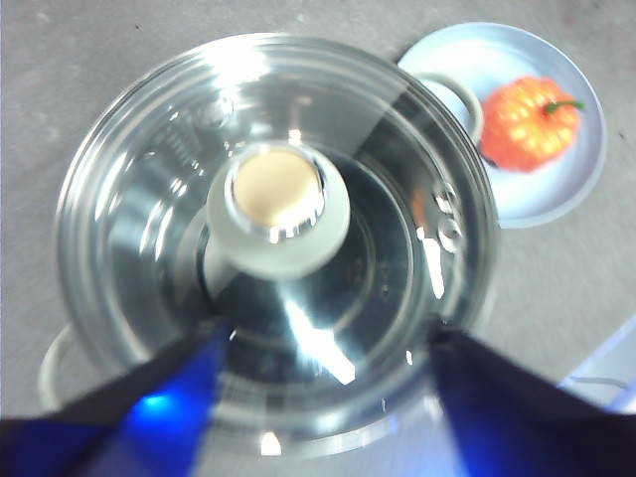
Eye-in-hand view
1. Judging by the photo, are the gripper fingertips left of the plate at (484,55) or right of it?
left
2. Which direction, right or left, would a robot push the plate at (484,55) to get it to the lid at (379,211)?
left
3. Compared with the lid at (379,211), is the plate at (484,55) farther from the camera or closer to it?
farther
